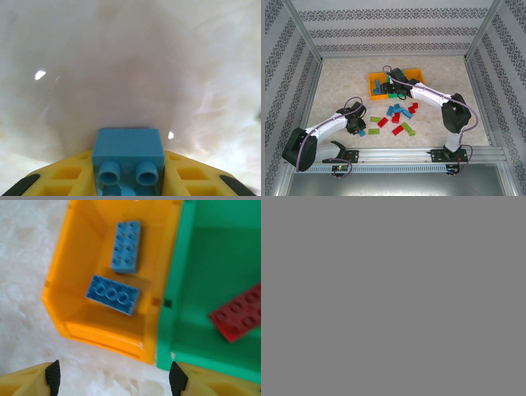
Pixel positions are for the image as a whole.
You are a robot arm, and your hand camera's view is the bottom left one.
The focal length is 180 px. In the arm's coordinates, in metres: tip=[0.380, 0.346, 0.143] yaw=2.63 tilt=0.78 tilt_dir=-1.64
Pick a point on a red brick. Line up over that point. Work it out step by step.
Red brick: at (238, 315)
Going straight down, the gripper lands at: (150, 360)
Gap right in the image ~ 0.081 m
Gap up in the image ~ 0.041 m
Image right, in the arm's axes = (cos(yaw), sin(yaw)) = (cos(2.63), sin(2.63)) = (-0.872, 0.490)
Image up, in the arm's axes = (-sin(yaw), cos(yaw)) = (-0.490, -0.872)
Move = gap right * image right + gap up * image up = 0.081 * (-0.872, 0.490) + 0.041 * (-0.490, -0.872) = (-0.091, 0.004) m
Target = tip + move = (0.380, 0.346) + (-0.091, 0.004) = (0.289, 0.350) m
Length of the move = sqrt((-0.091)**2 + 0.004**2) = 0.091 m
Lined up before moving (within 0.02 m)? 0.091 >= 0.02, so no
